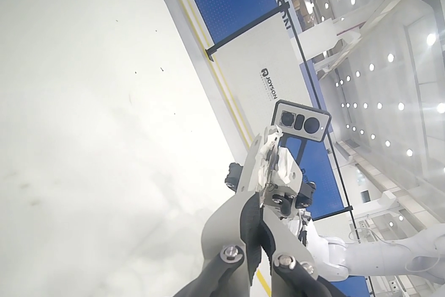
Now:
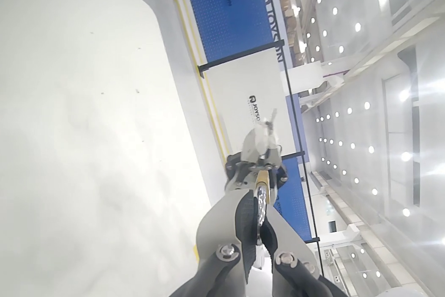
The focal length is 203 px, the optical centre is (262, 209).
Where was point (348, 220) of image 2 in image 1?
[382, 187]
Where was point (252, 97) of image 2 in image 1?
[264, 70]
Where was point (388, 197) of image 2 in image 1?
[425, 156]
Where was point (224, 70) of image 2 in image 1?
[232, 48]
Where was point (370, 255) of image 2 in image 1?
[410, 221]
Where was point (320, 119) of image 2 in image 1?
[340, 83]
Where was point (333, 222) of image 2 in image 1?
[365, 192]
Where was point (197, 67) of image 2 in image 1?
[206, 51]
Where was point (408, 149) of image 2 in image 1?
[444, 100]
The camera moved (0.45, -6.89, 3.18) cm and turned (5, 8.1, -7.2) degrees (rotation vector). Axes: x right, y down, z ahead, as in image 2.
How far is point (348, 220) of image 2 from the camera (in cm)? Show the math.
Match in image 1: (382, 187)
Lens distortion: small
Corrected for the turn = (382, 187) rotated by (-5, -8.1, 7.2) degrees = (346, 218)
Disparity in x = 346 - 348 = -2 px, too small to triangulate
Depth by eye ≈ 716.7 cm
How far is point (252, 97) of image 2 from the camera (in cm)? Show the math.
Match in image 1: (264, 70)
Lens distortion: small
Corrected for the turn = (264, 70) rotated by (-5, -8.1, 7.2) degrees = (251, 94)
Disparity in y = 94 - 97 = -3 px, too small to triangulate
Depth by eye ≈ 278.6 cm
